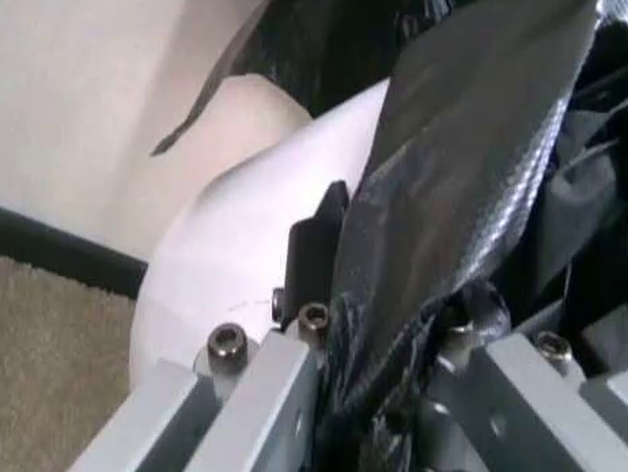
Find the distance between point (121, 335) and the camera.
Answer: The camera depth at point (121, 335) is 0.533 m.
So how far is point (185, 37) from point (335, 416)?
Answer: The Euclidean distance from point (185, 37) to point (335, 416) measures 0.335 m.
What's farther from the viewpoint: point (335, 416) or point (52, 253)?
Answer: From the camera's viewpoint, the farther of point (335, 416) and point (52, 253) is point (52, 253).
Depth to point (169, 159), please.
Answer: From the viewpoint of this photo, point (169, 159) is 0.443 m away.
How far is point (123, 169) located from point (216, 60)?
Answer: From point (123, 169) to point (216, 60) it is 0.137 m.
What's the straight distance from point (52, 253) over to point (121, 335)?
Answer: A string stretched from point (52, 253) to point (121, 335) would measure 0.104 m.
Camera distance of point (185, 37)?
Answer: From where the picture was taken, point (185, 37) is about 0.368 m away.
